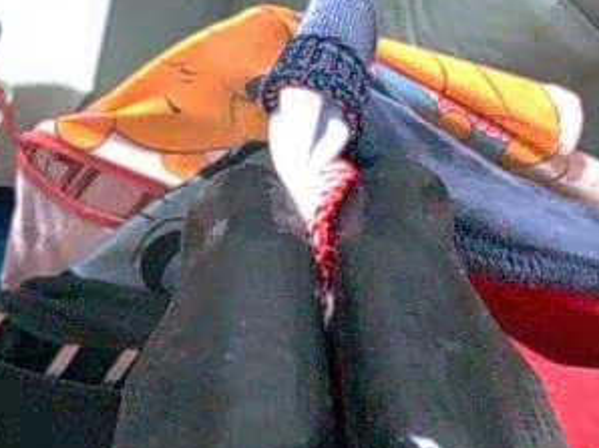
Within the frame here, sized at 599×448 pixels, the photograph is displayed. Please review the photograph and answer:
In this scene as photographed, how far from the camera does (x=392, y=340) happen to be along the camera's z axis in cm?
6.4

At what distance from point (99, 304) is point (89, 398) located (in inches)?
3.03

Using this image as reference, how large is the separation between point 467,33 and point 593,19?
0.115m

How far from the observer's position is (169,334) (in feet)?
0.220

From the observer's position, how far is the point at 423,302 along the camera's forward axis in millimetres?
66

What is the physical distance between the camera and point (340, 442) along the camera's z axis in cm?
6.2

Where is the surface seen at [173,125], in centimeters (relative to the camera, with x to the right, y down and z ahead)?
(-10.1, -7.9, 64.7)

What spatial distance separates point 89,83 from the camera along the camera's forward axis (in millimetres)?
1163

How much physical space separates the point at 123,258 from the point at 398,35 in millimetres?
432

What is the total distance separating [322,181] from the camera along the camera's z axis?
8.4 centimetres

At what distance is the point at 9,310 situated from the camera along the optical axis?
0.531 meters

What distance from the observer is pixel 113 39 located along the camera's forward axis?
120.5cm

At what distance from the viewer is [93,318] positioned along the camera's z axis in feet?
1.796

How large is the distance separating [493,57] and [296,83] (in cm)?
72.3

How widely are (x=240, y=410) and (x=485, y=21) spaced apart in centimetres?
76.1

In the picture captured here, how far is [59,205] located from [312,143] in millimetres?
602

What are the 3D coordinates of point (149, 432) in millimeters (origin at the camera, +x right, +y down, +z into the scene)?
(-11, 15, 61)

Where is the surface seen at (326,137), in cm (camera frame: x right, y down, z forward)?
(0.3, -0.9, 8.9)
